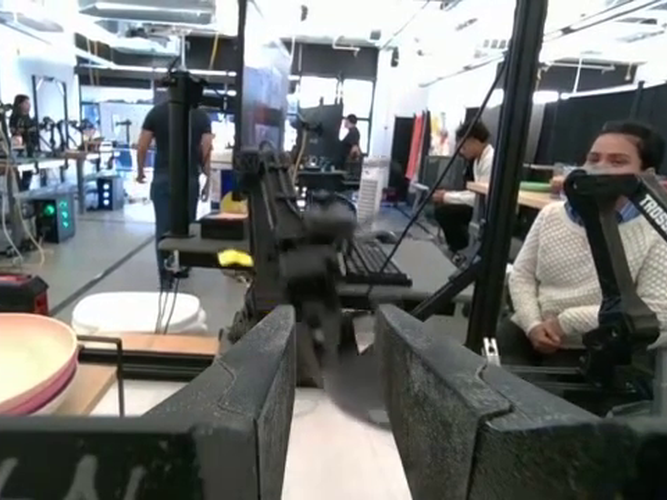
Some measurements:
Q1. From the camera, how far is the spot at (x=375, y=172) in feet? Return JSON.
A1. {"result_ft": 11.3}

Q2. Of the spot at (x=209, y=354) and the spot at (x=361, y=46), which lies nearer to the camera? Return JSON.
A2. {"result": "spot at (x=209, y=354)"}

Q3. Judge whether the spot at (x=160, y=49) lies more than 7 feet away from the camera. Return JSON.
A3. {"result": true}

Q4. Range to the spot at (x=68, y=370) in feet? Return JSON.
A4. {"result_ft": 1.3}

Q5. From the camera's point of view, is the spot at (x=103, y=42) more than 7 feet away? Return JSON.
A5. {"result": true}

